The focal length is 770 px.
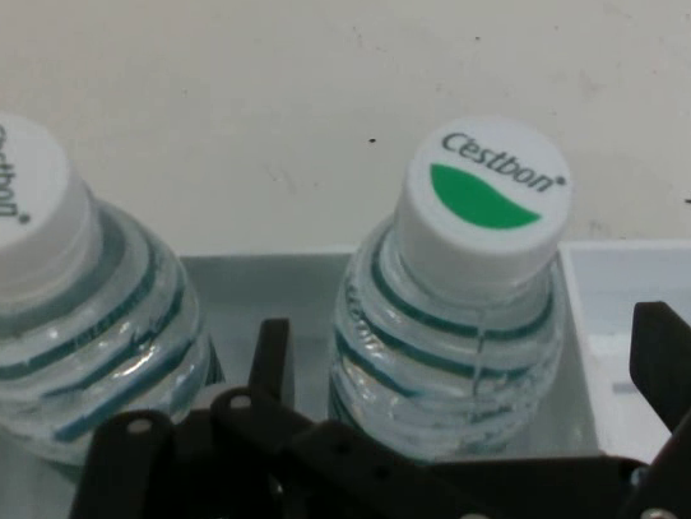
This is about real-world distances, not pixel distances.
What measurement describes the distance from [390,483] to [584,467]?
0.103 feet

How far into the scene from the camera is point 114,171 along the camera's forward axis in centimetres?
37.3

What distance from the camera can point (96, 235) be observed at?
0.523 feet

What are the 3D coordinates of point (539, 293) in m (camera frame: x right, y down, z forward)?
(0.043, 0.008, 0.170)

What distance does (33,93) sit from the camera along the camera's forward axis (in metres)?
0.39

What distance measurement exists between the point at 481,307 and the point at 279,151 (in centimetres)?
23.8

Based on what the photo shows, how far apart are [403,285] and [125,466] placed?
71 millimetres

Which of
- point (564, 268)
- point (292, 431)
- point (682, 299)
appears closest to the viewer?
point (292, 431)

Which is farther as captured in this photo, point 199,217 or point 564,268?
point 199,217

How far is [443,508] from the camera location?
0.10 meters

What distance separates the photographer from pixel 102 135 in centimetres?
38.3

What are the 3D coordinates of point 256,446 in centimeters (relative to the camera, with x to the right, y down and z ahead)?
(-1.4, 3.0, 12.4)

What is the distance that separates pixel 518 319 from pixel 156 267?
0.279 ft

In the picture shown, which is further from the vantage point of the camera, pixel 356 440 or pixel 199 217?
pixel 199 217

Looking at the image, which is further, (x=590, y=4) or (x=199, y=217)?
(x=590, y=4)

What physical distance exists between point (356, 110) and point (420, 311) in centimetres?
24.7

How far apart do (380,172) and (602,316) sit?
128 millimetres

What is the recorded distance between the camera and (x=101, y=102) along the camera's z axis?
15.49 inches

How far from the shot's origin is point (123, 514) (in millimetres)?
106

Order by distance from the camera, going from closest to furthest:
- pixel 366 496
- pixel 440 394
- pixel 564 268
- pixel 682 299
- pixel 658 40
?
1. pixel 366 496
2. pixel 440 394
3. pixel 564 268
4. pixel 682 299
5. pixel 658 40

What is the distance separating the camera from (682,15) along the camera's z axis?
440 millimetres

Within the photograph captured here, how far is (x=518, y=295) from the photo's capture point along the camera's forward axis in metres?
0.16

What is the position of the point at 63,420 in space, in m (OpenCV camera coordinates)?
(-0.067, 0.038, 0.183)
